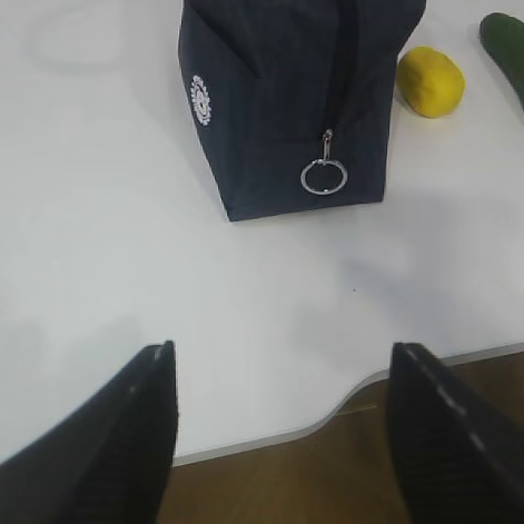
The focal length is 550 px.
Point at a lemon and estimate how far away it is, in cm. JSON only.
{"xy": [429, 79], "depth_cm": 43.2}
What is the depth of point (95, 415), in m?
0.093
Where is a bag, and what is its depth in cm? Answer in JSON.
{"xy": [288, 70], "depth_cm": 28.7}
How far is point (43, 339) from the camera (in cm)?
31.6
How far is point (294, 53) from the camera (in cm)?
28.1
